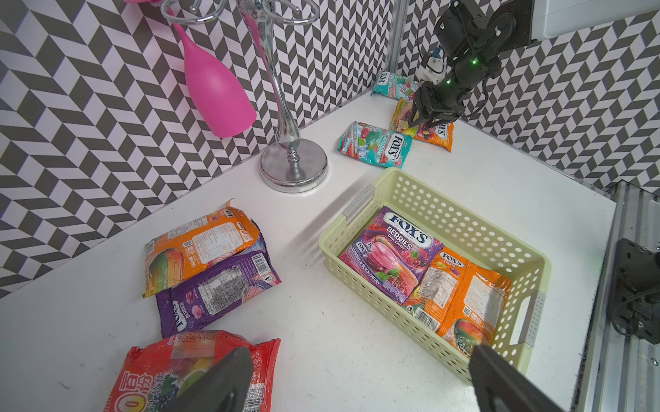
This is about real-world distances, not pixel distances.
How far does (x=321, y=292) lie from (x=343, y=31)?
56.8 centimetres

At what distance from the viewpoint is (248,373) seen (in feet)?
0.298

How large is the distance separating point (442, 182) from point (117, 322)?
62.5 centimetres

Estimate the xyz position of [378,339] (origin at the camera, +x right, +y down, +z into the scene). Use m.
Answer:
(0.045, 0.165, 0.342)

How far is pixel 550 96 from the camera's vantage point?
566mm

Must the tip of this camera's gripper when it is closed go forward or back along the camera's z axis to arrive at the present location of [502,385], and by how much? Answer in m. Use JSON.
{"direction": "back", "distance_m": 0.028}

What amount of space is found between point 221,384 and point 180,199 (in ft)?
1.594

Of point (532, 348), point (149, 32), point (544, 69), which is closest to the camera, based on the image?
point (532, 348)

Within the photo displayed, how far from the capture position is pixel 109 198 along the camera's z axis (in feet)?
1.260

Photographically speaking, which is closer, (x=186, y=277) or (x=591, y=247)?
(x=186, y=277)

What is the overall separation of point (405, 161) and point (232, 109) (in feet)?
1.241

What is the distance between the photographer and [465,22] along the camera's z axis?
0.420m

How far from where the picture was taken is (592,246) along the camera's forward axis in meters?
0.461

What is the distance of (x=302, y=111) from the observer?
592 mm

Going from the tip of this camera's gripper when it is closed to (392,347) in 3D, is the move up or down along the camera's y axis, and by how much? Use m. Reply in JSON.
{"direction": "down", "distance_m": 0.124}

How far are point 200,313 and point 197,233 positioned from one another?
0.116m

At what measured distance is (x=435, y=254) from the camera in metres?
0.398

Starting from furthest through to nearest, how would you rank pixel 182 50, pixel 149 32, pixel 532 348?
pixel 182 50 → pixel 149 32 → pixel 532 348

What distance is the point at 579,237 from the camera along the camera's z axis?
1.545ft

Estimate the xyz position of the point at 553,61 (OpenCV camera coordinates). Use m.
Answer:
(0.470, -0.343, 0.531)

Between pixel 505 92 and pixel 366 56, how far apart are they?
386 millimetres

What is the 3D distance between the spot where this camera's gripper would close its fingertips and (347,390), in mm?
265

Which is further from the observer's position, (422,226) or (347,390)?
(422,226)

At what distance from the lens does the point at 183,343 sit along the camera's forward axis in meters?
0.277

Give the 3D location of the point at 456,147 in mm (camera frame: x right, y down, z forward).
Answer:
(281, -177, 600)

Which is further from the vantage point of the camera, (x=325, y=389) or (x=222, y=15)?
(x=222, y=15)

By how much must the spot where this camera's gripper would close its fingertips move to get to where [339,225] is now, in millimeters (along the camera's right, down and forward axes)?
(-12, -42, 260)
